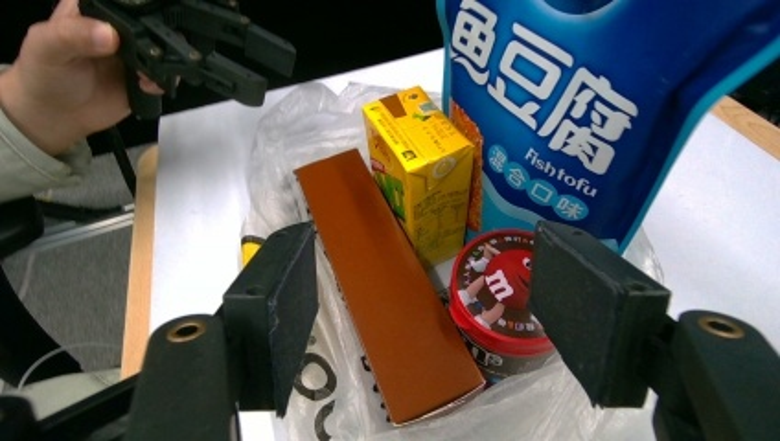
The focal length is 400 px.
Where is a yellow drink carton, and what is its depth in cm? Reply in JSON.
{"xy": [418, 166], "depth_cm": 20.6}
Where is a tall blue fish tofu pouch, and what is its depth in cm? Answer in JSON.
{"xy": [562, 101], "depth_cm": 17.1}
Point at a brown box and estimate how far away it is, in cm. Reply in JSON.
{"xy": [387, 283], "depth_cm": 22.4}
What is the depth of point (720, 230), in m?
0.292
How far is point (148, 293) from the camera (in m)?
0.309
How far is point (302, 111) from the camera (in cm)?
34.7
